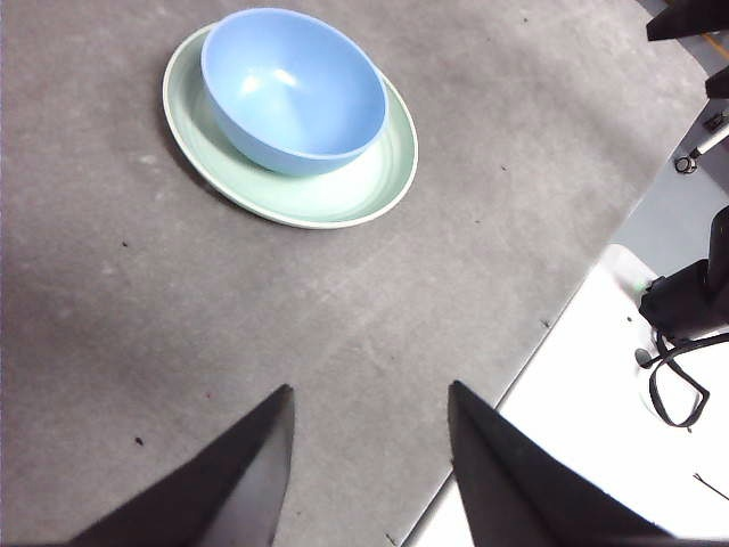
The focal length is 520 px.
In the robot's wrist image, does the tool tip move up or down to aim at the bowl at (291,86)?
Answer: Up
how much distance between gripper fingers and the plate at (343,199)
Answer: About 0.302 m
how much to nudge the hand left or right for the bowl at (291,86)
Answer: 0.070 m left
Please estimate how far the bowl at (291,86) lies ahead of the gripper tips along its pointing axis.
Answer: About 0.355 m
